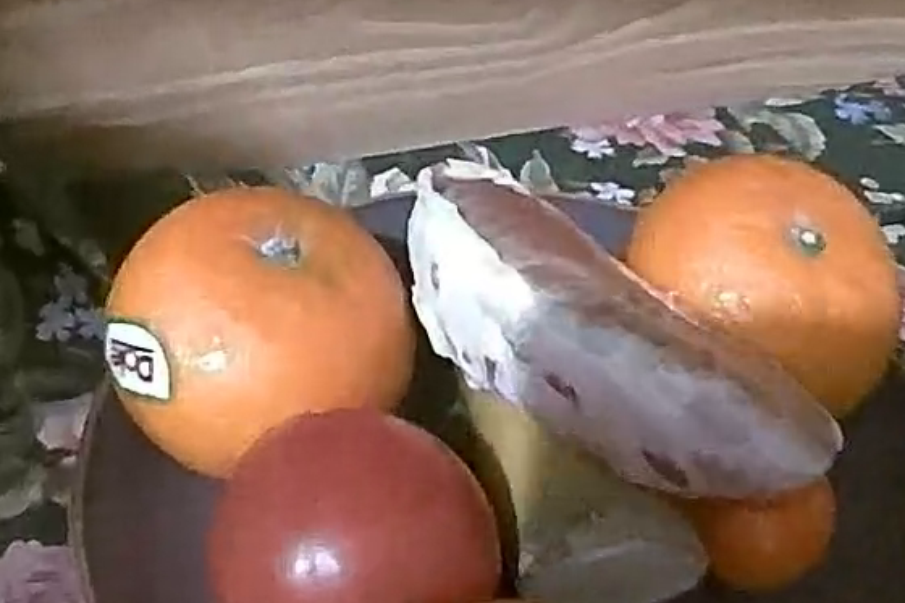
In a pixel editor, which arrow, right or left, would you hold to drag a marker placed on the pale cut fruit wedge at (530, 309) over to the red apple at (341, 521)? Left.
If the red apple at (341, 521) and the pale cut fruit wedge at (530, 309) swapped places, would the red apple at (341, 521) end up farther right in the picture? Yes.
